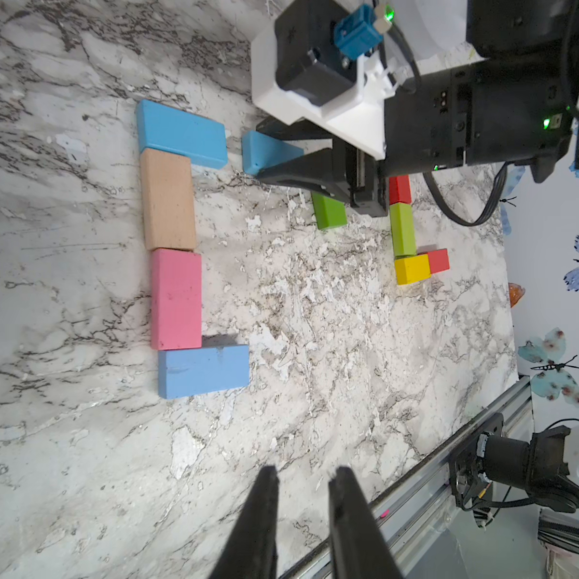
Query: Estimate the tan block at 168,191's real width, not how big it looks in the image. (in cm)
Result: 3.2 centimetres
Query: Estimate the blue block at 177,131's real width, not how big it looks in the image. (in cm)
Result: 3.0 centimetres
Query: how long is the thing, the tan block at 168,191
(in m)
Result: 0.061 metres
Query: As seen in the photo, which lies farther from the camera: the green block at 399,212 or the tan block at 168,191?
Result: the green block
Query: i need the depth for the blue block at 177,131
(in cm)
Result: 22.1 centimetres
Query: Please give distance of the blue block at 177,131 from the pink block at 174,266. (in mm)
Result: 88 millimetres
